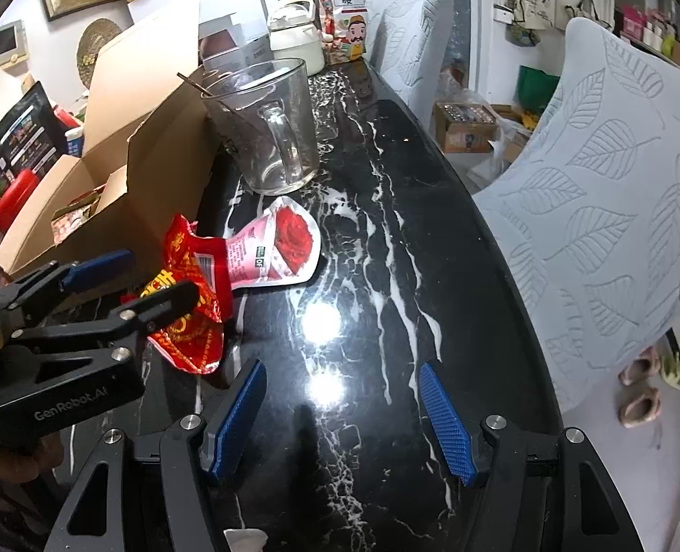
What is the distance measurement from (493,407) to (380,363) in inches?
2.74

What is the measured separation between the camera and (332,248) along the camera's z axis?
0.679 ft

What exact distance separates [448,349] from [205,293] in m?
0.14

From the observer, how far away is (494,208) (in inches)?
19.18

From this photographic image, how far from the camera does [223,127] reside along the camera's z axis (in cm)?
18.9

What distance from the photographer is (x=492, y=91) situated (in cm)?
145.9

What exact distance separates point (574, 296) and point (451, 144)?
135.6cm

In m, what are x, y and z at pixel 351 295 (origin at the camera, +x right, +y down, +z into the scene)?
(0.007, 0.012, 0.183)

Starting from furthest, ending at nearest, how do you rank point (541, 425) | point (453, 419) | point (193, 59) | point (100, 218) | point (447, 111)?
point (447, 111)
point (193, 59)
point (100, 218)
point (541, 425)
point (453, 419)

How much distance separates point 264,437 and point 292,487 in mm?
32

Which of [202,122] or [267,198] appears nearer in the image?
[267,198]

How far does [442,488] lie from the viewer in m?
0.11

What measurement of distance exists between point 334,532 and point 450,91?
6.698 feet

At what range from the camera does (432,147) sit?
270 mm

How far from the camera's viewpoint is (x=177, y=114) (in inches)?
8.46

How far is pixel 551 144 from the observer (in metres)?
0.36

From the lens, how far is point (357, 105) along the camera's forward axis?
0.35 meters

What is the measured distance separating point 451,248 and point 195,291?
0.17 meters

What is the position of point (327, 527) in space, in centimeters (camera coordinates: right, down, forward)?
(-0.7, 12.7, 10.5)

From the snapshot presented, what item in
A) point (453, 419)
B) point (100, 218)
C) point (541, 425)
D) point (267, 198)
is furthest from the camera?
point (267, 198)

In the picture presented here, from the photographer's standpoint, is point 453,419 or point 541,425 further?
point 541,425

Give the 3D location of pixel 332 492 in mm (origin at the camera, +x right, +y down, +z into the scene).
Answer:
(-4, 110, 117)
